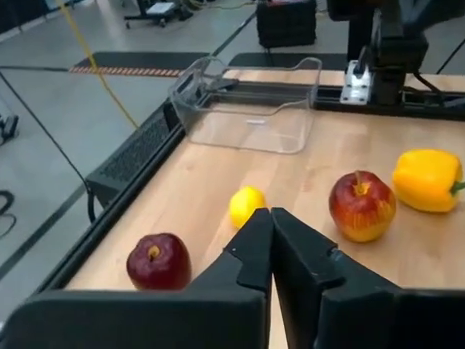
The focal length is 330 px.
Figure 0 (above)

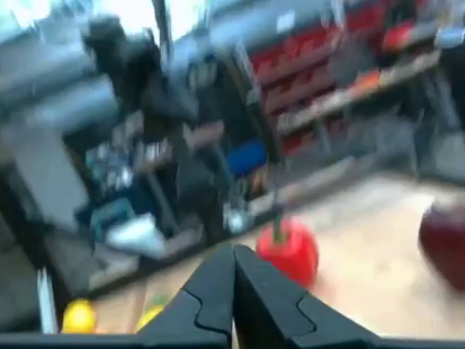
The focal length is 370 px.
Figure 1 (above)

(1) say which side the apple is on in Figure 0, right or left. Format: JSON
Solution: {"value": "left"}
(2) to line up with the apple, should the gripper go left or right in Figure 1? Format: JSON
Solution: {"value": "right"}
